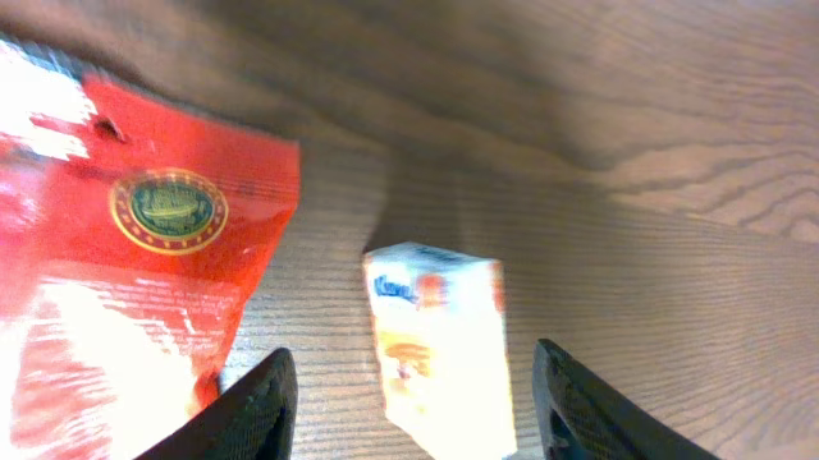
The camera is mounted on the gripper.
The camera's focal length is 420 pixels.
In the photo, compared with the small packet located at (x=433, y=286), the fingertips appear lower.
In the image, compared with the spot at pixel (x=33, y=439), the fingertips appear higher.
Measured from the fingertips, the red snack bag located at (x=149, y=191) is 9 cm away.
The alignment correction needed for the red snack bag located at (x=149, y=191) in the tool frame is 7 cm left and 3 cm up.
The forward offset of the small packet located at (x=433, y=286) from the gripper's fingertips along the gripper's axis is 4 cm.
